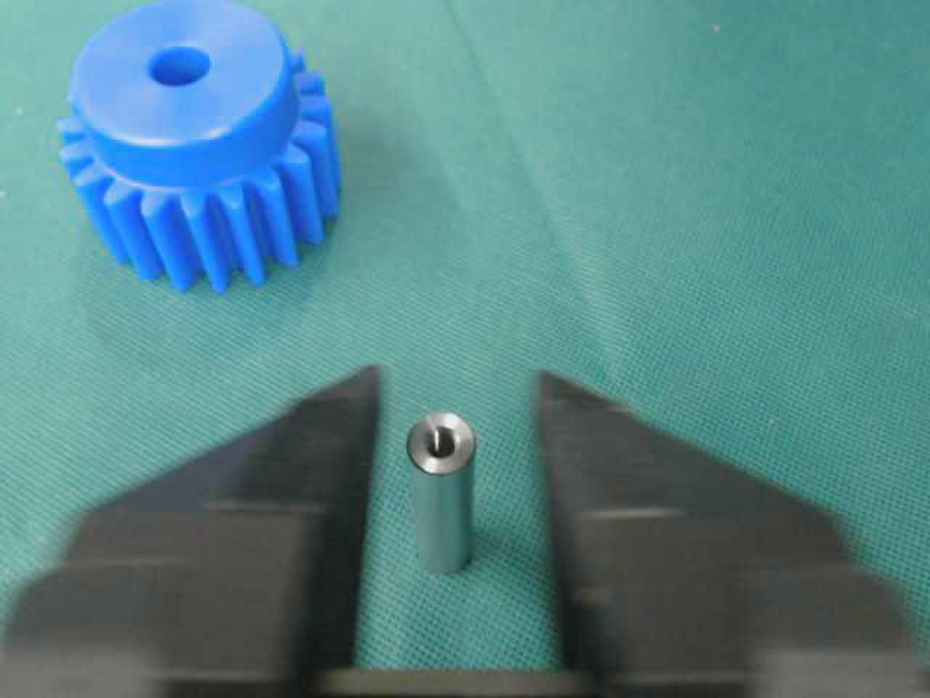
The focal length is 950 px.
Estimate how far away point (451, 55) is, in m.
0.28
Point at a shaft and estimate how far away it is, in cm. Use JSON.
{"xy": [441, 495], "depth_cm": 16.5}
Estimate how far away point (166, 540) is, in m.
0.09
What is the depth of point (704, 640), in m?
0.08
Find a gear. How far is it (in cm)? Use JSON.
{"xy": [196, 137], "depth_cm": 20.3}
